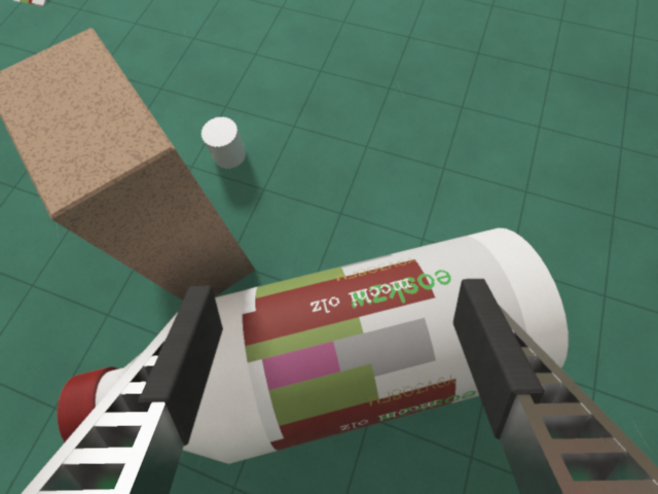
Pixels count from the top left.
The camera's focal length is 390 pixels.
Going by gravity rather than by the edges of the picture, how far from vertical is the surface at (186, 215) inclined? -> around 0 degrees
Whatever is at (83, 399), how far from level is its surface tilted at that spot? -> around 10 degrees
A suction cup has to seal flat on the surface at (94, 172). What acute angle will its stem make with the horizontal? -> around 90 degrees
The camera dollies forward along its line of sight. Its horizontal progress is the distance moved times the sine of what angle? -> around 21 degrees
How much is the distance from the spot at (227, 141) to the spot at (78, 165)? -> around 12 cm
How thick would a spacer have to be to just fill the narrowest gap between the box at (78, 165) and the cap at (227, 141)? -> around 2 cm
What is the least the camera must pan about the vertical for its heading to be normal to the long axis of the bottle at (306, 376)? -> around 14 degrees
